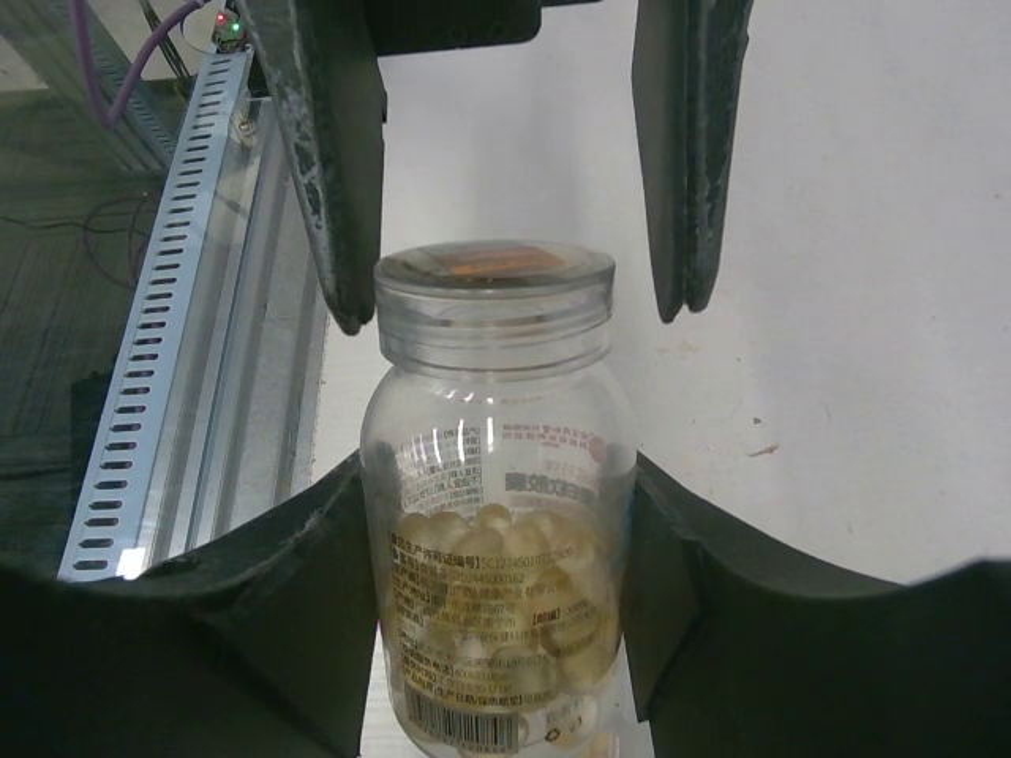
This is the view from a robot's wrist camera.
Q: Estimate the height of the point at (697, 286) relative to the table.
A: It's 0.217m up.
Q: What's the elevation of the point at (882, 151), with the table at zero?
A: It's 0.000m up.
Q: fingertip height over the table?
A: The drop is 0.161m.
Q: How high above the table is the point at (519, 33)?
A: Its height is 0.207m.
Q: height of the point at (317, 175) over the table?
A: Its height is 0.233m.
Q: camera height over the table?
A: It's 0.303m up.
